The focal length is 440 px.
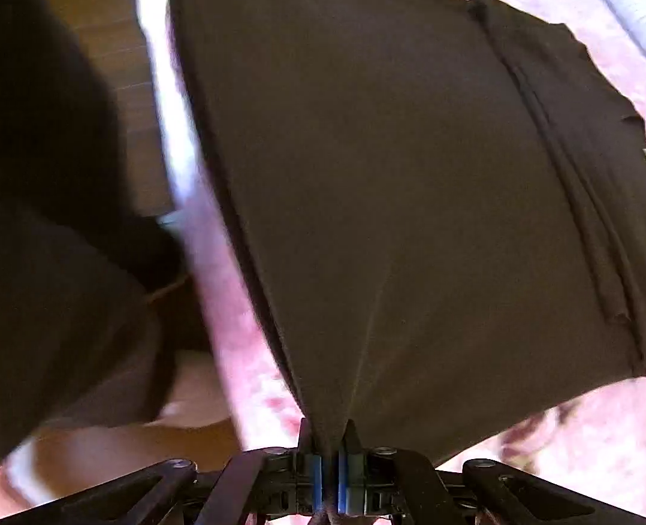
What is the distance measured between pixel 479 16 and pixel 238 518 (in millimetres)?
545

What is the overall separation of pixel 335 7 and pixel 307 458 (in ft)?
1.29

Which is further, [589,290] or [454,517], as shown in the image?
[589,290]

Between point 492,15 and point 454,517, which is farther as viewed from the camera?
point 492,15

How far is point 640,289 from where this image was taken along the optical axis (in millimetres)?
354

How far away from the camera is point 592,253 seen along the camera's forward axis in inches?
13.85

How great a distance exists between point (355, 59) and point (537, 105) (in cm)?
19.3

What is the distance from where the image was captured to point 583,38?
0.58 m

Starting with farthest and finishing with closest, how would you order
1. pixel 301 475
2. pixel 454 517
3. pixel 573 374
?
pixel 573 374
pixel 301 475
pixel 454 517

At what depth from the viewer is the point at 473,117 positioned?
0.36 m

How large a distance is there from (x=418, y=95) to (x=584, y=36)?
1.618ft

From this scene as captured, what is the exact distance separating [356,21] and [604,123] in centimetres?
30.3

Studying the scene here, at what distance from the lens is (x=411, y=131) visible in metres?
0.34

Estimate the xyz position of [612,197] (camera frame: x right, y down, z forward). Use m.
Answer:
(0.289, -0.076, 0.376)

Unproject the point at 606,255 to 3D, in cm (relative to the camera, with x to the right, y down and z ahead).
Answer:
(26.2, -1.6, 35.4)

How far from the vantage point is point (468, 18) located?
0.44m

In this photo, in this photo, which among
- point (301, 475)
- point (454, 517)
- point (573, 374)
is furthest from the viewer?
point (573, 374)

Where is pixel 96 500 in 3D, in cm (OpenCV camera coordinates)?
(-4.3, 4.4, 6.8)

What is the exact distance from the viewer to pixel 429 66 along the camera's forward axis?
14.79 inches

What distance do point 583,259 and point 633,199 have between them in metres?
0.12

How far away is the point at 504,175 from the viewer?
13.95 inches

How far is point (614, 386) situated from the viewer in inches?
13.47

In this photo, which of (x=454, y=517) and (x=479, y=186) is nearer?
(x=454, y=517)
